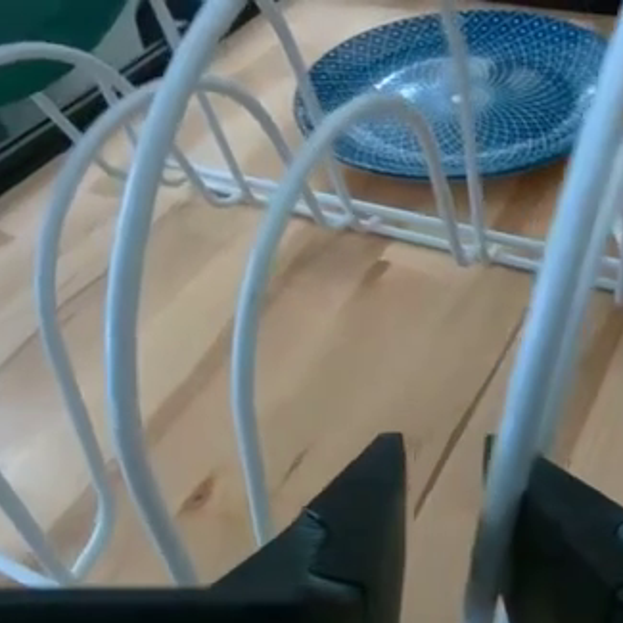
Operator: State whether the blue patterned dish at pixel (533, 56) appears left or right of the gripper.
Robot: From the hand's current position, the blue patterned dish at pixel (533, 56) is to the right.
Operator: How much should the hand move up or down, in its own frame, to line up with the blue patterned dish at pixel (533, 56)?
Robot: The TCP, moving up or down in gripper coordinates to center on the blue patterned dish at pixel (533, 56), needs to go 10.3 cm up.
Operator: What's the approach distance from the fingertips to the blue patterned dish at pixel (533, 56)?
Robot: For the fingertips to be even with the blue patterned dish at pixel (533, 56), the arm must advance 39.2 cm.
